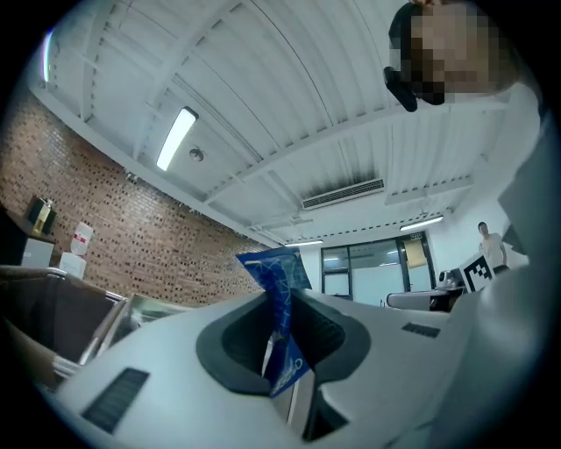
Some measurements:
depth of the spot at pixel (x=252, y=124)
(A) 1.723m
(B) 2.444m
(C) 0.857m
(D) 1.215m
(A) 1.723m
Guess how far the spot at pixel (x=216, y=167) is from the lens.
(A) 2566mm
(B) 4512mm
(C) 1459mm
(A) 2566mm
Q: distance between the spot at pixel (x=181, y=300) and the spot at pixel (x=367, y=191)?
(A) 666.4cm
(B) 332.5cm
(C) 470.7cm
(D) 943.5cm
(C) 470.7cm
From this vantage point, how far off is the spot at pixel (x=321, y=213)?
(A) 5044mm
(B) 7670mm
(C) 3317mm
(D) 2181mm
(C) 3317mm
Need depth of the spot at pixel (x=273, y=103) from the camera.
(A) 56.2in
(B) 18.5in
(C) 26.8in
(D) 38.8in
(A) 56.2in
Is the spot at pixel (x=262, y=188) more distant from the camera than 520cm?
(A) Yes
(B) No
(B) No
